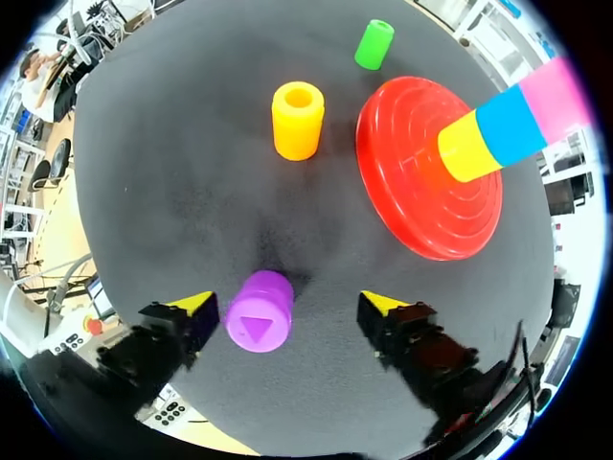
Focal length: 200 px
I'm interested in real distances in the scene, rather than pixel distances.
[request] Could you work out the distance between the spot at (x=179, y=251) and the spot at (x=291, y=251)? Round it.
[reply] ~9 cm
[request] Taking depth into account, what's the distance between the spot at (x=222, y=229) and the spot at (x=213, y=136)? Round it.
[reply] ~7 cm
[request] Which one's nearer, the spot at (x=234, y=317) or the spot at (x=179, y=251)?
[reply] The spot at (x=234, y=317)
